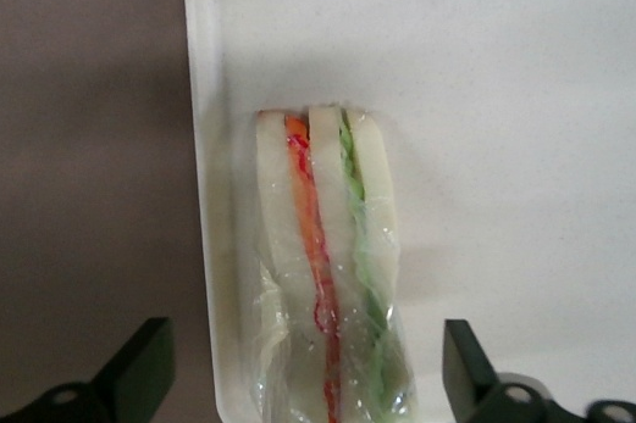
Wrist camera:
**Say the depth of the tray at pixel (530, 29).
Options: 68.8 centimetres | 18.9 centimetres | 36.0 centimetres**
18.9 centimetres

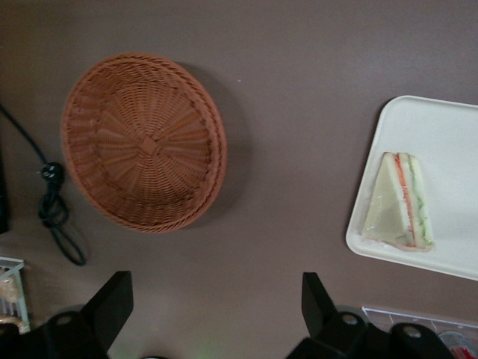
**Say the depth of the tray at pixel (435, 130).
Options: 28.8 centimetres | 42.9 centimetres | 19.3 centimetres | 64.0 centimetres**
42.9 centimetres

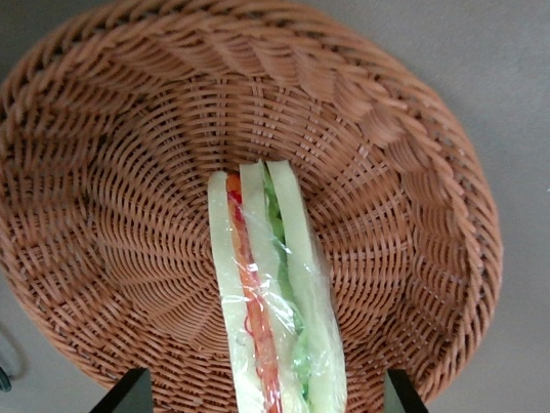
**Say the depth of the basket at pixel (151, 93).
Options: 10.6 centimetres | 21.7 centimetres | 44.2 centimetres**
21.7 centimetres

